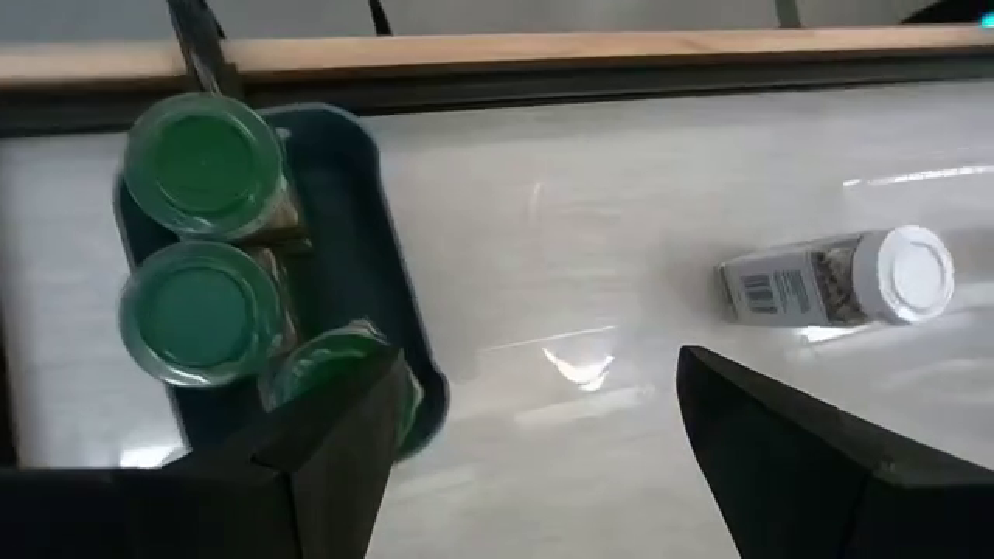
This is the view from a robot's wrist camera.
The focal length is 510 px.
[INFO] the green-lidded spice jar located at [326, 357] z-depth: 16.0 centimeters
[INFO] fingers to the lid located at [903, 258] forward along the gripper's axis: 11.4 centimeters
[INFO] the little white-lidded jar located at [850, 280] z distance from camera: 23.3 centimeters
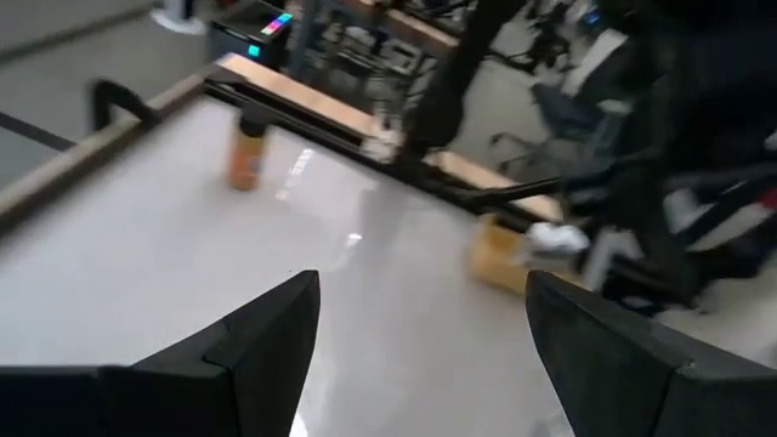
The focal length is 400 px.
[INFO] the black lid z-depth: 48.5 centimeters
